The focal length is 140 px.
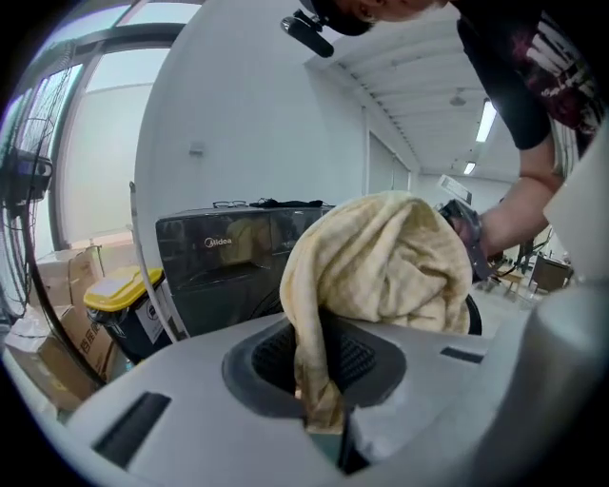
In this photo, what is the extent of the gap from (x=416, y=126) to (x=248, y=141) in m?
3.188

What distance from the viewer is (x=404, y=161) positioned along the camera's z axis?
2.951 m

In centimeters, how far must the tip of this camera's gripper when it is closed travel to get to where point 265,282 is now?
21.7

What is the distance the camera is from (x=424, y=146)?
8.597 ft

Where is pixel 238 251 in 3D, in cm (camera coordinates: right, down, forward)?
(-12.7, 2.0, 25.4)

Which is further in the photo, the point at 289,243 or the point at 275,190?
the point at 275,190

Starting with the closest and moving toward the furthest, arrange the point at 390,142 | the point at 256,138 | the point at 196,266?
the point at 196,266 < the point at 256,138 < the point at 390,142

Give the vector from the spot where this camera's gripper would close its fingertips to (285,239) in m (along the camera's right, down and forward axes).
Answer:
(-0.052, -0.058, 0.200)

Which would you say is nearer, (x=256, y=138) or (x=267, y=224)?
(x=267, y=224)

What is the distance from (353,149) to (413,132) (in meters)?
2.149

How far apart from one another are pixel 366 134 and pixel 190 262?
2.425 metres

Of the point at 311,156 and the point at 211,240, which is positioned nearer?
the point at 211,240

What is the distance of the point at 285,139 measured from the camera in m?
1.013

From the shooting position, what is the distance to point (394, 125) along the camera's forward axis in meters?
2.233

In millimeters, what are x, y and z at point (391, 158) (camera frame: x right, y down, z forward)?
(1779, -1733, 2507)

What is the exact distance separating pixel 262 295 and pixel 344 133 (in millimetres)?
1883

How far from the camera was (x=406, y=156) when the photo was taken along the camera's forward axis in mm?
2970

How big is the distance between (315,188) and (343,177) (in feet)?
1.626

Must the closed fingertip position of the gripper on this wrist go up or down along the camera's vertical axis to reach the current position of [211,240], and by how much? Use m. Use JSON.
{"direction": "up", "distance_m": 0.055}

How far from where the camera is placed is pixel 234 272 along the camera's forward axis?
256 millimetres

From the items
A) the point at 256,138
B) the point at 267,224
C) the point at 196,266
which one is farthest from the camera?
the point at 256,138

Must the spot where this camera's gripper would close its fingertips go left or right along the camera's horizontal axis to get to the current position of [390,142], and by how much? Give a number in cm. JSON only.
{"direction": "right", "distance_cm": 166.5}

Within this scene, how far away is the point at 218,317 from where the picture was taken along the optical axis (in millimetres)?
249

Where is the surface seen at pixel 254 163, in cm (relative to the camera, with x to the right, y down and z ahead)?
(-36.4, -55.1, 91.1)

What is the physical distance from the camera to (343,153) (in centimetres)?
147.9

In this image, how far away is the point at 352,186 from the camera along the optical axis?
1.722m

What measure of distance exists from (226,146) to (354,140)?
156.1 cm
